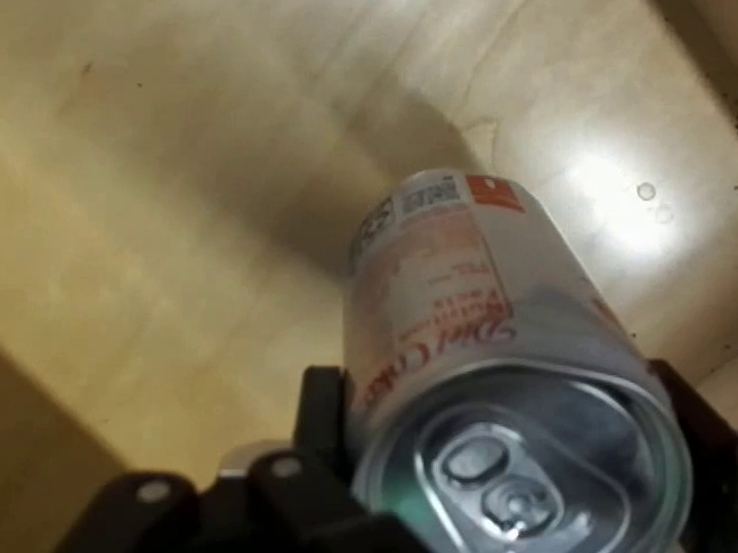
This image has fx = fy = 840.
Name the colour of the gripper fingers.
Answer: Black
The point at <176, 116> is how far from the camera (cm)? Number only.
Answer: 24.2
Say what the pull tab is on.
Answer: The pull tab is on the top of the can.
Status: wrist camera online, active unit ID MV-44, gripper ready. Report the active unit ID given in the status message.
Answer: MV-44
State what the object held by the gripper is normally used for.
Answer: It is used to hold a drink.
